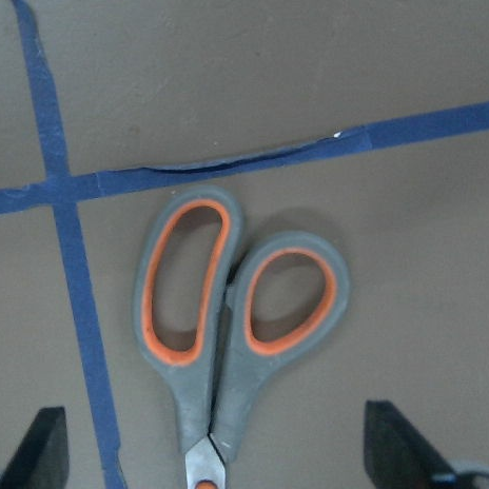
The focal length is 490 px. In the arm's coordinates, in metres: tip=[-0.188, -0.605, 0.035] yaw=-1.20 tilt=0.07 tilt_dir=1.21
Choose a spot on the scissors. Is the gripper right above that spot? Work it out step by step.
Scissors: at (233, 331)
Spot straight below the gripper: (211, 383)
Error right in the picture ≈ 0.009 m
Error up in the picture ≈ 0.020 m
Picture right, in the arm's axes = (cos(yaw), sin(yaw)) = (cos(-1.20), sin(-1.20)) = (0.362, -0.932)
Picture up, in the arm's axes = (-sin(yaw), cos(yaw)) = (0.932, 0.362)
Move = error right · picture right + error up · picture up = 0.009 · (0.362, -0.932) + 0.020 · (0.932, 0.362) = (0.022, -0.001) m
Goal = tip + move = (-0.188, -0.605) + (0.022, -0.001) = (-0.166, -0.606) m
Distance to move = √(0.022² + (-0.001)²) = 0.022 m
Lined up (within 0.02 m)? 0.022 ≥ 0.02, so no
